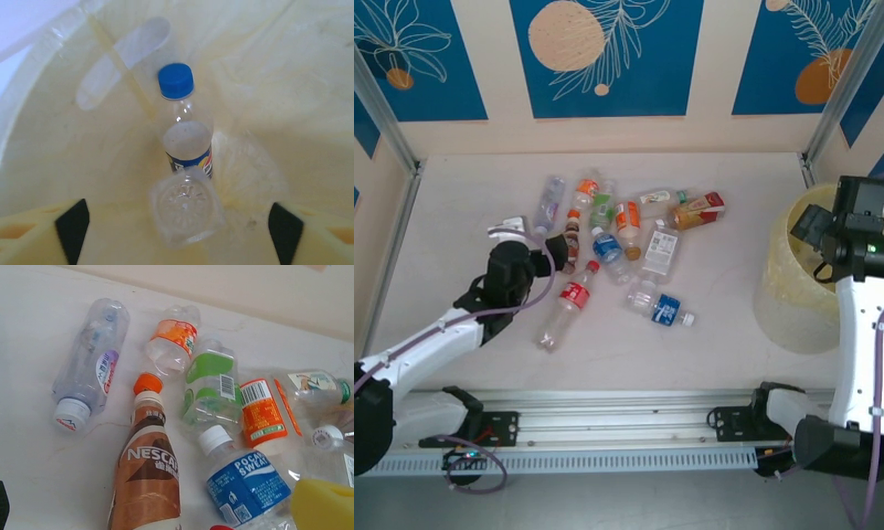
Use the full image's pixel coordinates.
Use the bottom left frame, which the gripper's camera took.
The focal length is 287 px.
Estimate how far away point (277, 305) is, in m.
0.546
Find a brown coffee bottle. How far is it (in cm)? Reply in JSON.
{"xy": [144, 494], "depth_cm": 20.9}
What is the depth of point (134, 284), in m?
0.501
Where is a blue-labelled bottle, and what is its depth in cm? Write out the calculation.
Pixel: (246, 484)
Edges: (221, 515), (283, 480)
Span in the image = √((283 - 221)² + (515 - 480)²) = 71 px
Actual span ≈ 6.3 cm
Distance = focal length × actual span / span in the image = 287 × 6.3 / 71 = 25.5 cm
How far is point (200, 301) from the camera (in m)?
0.533
